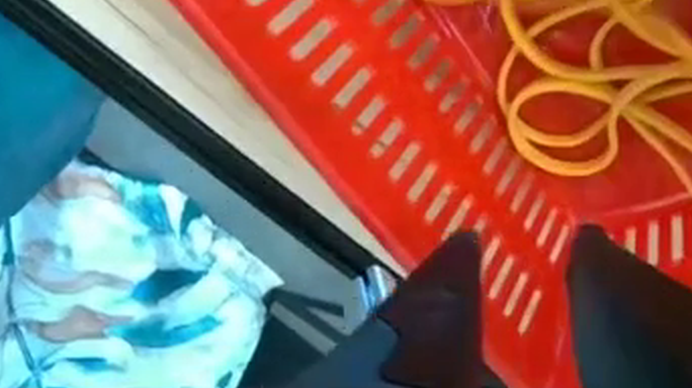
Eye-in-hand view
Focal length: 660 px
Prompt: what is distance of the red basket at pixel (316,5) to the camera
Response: Along the camera's viewing axis, the red basket at pixel (316,5) is 147 mm out.

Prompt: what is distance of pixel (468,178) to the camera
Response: Along the camera's viewing axis, pixel (468,178) is 168 mm out.

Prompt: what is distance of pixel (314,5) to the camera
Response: Along the camera's viewing axis, pixel (314,5) is 147 mm out.

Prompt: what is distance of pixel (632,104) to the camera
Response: Along the camera's viewing axis, pixel (632,104) is 154 mm out.

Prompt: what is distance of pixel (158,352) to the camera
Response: Along the camera's viewing axis, pixel (158,352) is 1756 mm out.

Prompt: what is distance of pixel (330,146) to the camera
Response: Along the camera's viewing axis, pixel (330,146) is 144 mm out.

